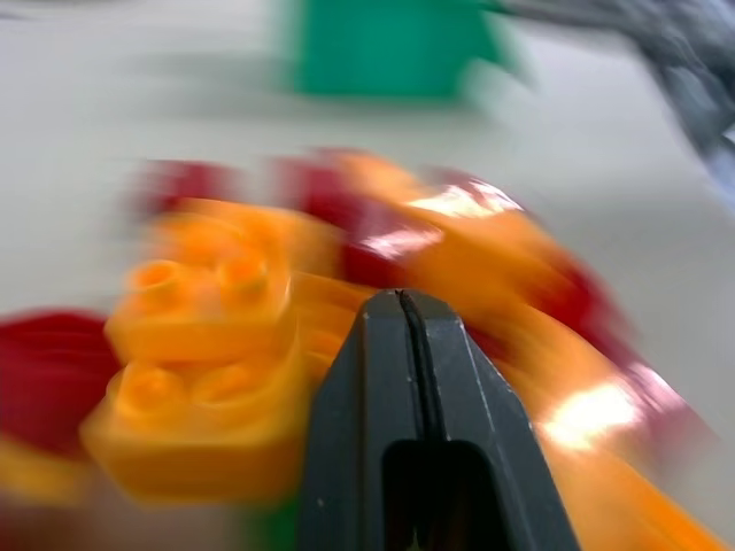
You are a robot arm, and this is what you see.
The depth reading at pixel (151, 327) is 3.7 inches.
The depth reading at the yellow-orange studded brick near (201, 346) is 3.8 inches.
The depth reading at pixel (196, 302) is 3.9 inches.
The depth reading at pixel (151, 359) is 3.7 inches.
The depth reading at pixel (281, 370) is 3.7 inches.
